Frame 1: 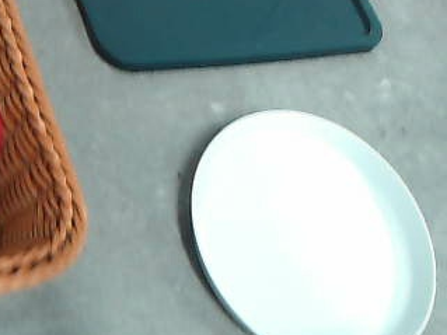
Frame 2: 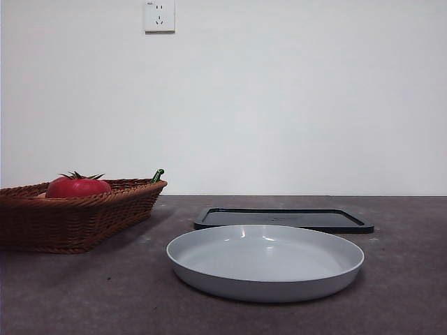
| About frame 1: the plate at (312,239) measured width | 189 millimetres. |
